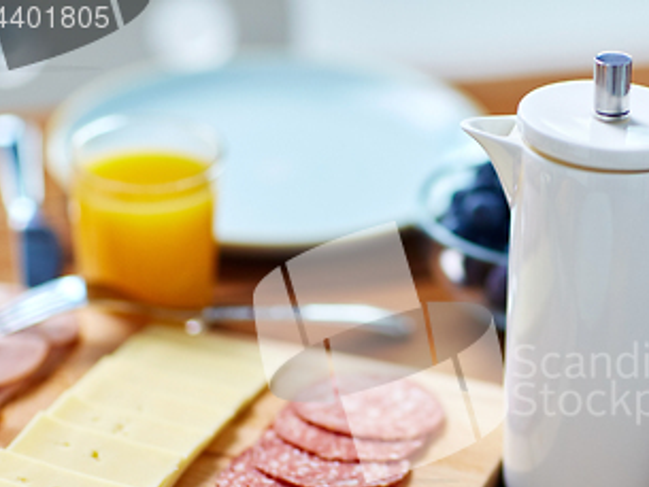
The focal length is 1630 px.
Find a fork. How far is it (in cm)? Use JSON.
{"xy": [192, 320], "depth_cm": 83.7}
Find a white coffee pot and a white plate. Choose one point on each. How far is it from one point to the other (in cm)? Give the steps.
White coffee pot: pixel (603, 292), depth: about 64.9 cm
White plate: pixel (294, 141), depth: about 99.9 cm
Gap across the image: about 20.0 cm
Depth gap = 99.9 - 64.9 = 35.0 cm
Straight-line distance = sqrt(gap across the image^2 + depth gap^2) = sqrt(20.0^2 + 35.0^2) = 40.3 cm
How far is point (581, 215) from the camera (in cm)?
63.4
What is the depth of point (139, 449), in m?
0.73
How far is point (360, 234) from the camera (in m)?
0.91
